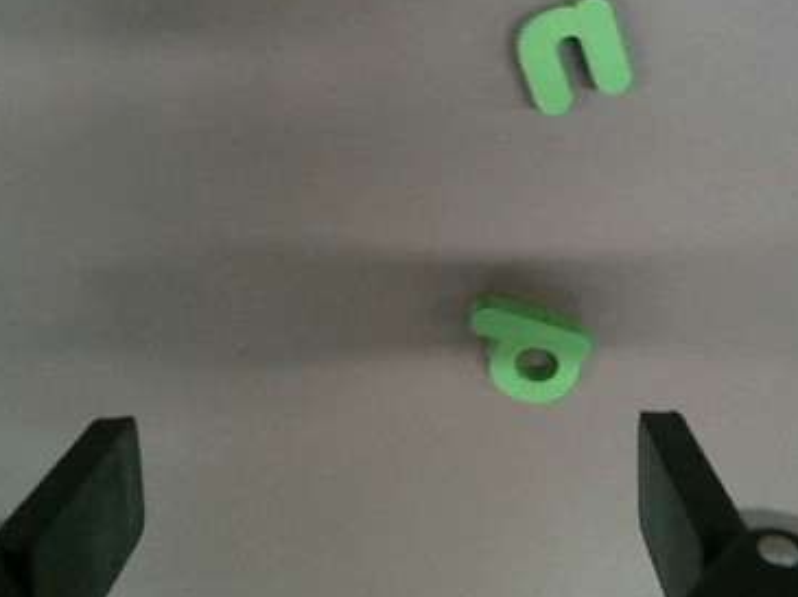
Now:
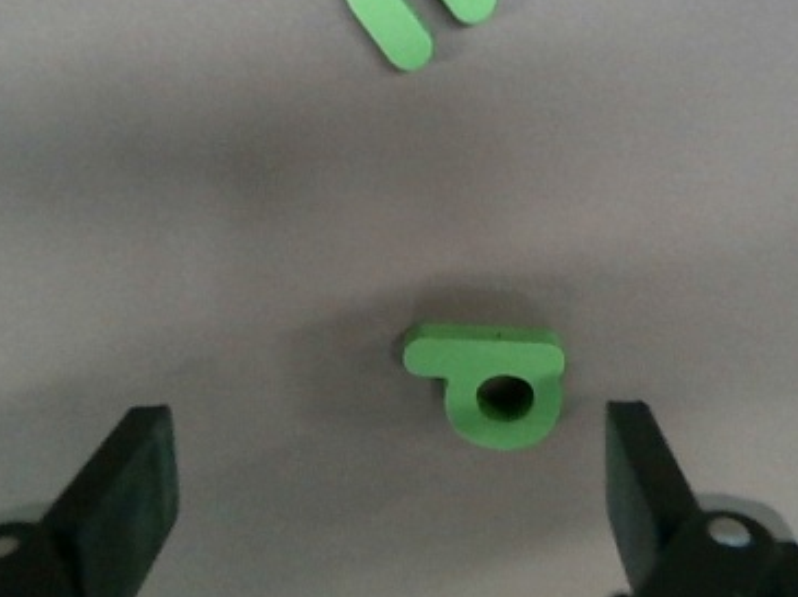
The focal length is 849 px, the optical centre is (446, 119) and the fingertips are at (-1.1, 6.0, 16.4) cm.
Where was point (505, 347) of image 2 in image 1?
[547, 328]
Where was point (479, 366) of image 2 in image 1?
[525, 338]
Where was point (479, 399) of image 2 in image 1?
[517, 361]
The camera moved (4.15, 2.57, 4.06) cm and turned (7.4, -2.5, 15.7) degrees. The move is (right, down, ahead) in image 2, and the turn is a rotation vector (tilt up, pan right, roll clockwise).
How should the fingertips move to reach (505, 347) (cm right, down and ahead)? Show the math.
In image 1: (547, 328)
Lens distortion: small
Corrected for the turn = (547, 328) rotated by (-7.4, 2.5, -15.7) degrees = (660, 407)
Shift in x = 660 - 505 = 155 px
Pixels from centre = 660 - 446 = 214 px
Depth = (focal length * move right - pixels from centre * move ahead) / shift = (849 * 4.15 - 214 * 4.06) / 155 = (3523.35 - 868.84) / 155 = 2654.51 / 155 = 17.1 cm
Right of the camera = (x - centre x) * depth / focal length = (505 - 446) * 17.1 / 849 = 1.2 cm
Down from the camera = (y - centre y) * depth / focal length = (347 - 119) * 17.1 / 849 = 4.6 cm
Offset = (right, down, depth) - fingertips = (1.2, 4.6, 17.1) - (-1.1, 6.0, 16.4) = (2.3, -1.4, 0.7) cm
Is that point where the fingertips would close? maybe
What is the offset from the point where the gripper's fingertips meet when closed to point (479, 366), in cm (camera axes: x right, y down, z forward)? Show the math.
In image 1: (525, 338)
Lens distortion: small
Corrected for the turn = (525, 338) rotated by (-7.4, 2.5, -15.7) degrees = (641, 423)
Shift in x = 641 - 479 = 162 px
Pixels from centre = 641 - 446 = 195 px
Depth = (focal length * move right - pixels from centre * move ahead) / shift = (849 * 4.15 - 195 * 4.06) / 162 = (3523.35 - 791.7) / 162 = 2731.65 / 162 = 16.9 cm
Right of the camera = (x - centre x) * depth / focal length = (479 - 446) * 16.9 / 849 = 0.7 cm
Down from the camera = (y - centre y) * depth / focal length = (366 - 119) * 16.9 / 849 = 4.9 cm
Offset = (right, down, depth) - fingertips = (0.7, 4.9, 16.9) - (-1.1, 6.0, 16.4) = (1.8, -1.1, 0.5) cm
Is that point where the fingertips would close? maybe
